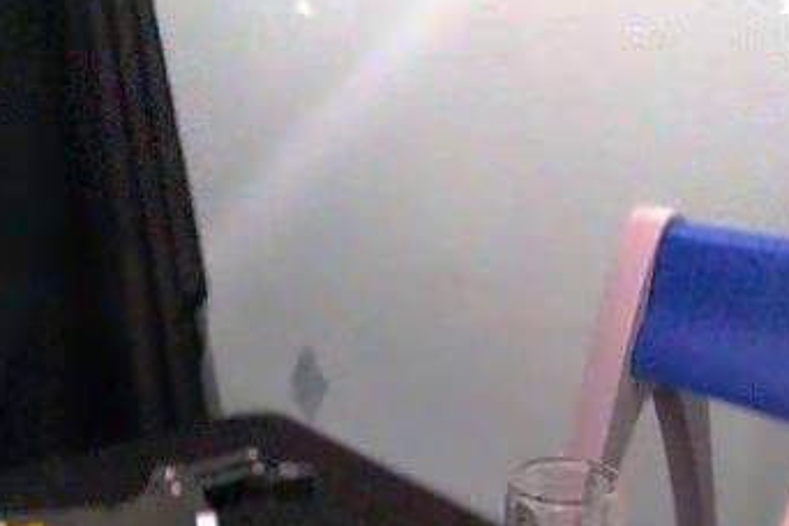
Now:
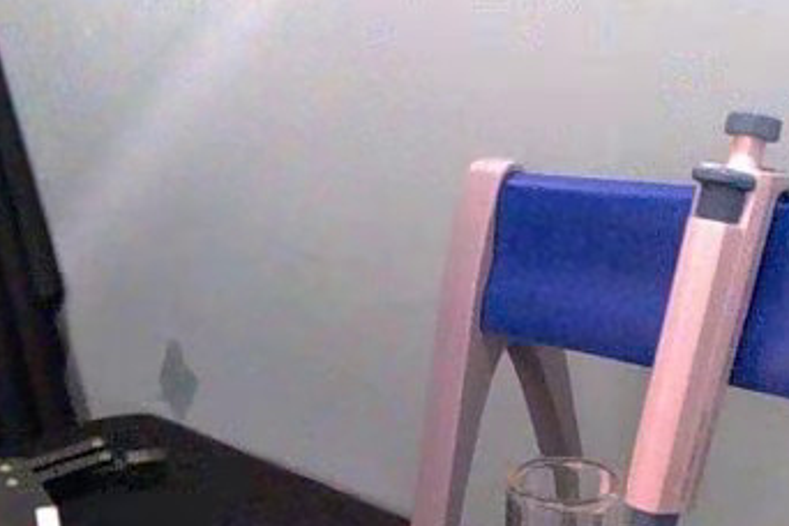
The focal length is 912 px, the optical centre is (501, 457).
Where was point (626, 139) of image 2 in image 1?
[783, 187]
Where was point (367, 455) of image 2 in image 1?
[489, 473]
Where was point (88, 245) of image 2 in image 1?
[233, 249]
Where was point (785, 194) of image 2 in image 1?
out of view
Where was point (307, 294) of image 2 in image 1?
[443, 312]
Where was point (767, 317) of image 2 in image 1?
out of view
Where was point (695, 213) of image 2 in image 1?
out of view
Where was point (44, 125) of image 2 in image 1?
[202, 134]
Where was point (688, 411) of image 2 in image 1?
out of view
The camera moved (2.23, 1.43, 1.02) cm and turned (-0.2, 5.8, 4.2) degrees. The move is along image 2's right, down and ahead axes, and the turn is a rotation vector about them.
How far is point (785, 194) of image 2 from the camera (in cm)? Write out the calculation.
Same point in image 1: out of view, so can't triangulate
Depth by eye ≈ 31.6 cm
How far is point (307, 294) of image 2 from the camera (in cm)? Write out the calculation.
Same point in image 1: (443, 312)
Lens distortion: small
Corrected for the turn = (443, 312) rotated by (0.2, -5.8, -4.2) degrees = (339, 315)
Disparity in x = 339 - 307 = 32 px
Pixels from centre = 339 - 501 = -162 px
Depth = (focal length · move right - pixels from centre · move ahead) / disparity = (912 · 2.23 - (-162) · 1.02) / 32 = (2033.76 - (-165.24)) / 32 = 2199 / 32 = 68.7 cm
